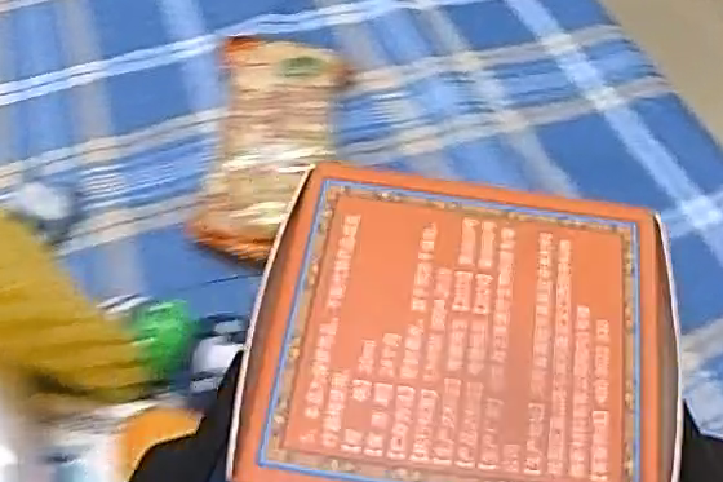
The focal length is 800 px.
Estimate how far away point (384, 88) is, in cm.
31.6
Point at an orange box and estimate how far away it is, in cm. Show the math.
Location: (461, 371)
Edges: (246, 352), (680, 415)
Size in pixels = √((680 − 246)² + (415 − 352)²) = 439 px
Physical size ≈ 5.0 cm
Distance = focal length × physical size ÷ size in pixels = 800 × 5.0 ÷ 439 = 9.1 cm
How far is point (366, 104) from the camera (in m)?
0.308
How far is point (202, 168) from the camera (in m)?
0.276
